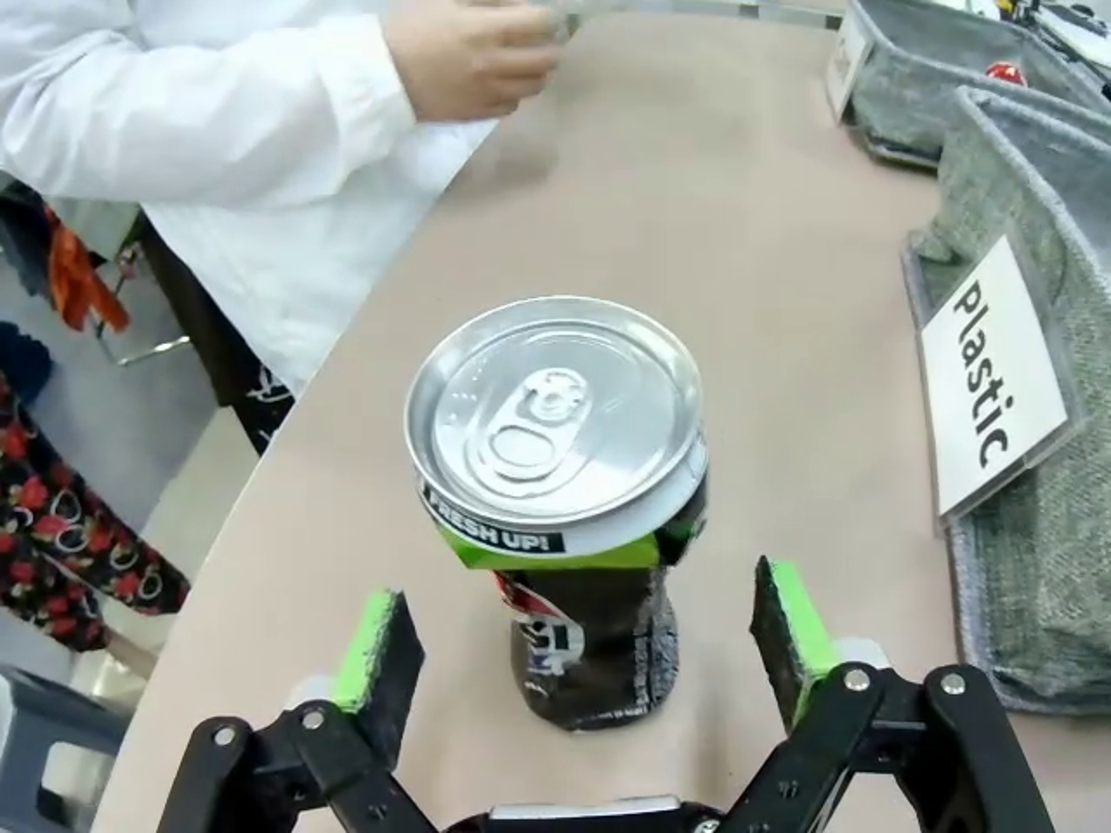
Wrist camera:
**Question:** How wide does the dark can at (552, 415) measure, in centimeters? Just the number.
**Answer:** 5

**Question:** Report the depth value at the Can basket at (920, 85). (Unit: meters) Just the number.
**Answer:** 0.33

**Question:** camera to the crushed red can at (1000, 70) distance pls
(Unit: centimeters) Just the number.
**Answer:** 42

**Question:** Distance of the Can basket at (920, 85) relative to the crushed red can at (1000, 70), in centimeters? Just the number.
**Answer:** 22

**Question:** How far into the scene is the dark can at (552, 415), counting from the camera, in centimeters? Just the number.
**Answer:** 11

